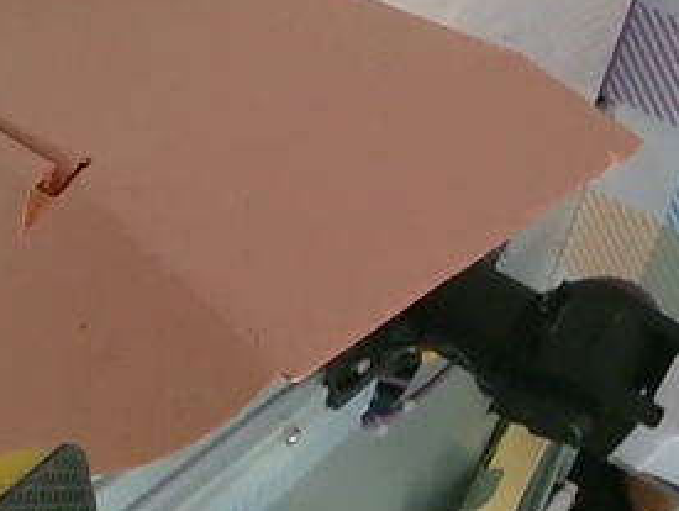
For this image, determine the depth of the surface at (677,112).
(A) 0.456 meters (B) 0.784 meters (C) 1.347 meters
B
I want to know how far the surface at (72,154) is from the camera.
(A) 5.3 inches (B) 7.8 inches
A
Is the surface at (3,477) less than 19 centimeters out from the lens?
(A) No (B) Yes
B
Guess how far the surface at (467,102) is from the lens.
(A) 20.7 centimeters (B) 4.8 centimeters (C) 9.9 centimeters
A
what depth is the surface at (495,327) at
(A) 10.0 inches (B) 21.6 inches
B
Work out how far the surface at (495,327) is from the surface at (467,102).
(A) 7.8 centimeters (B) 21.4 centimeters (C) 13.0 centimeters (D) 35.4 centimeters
D
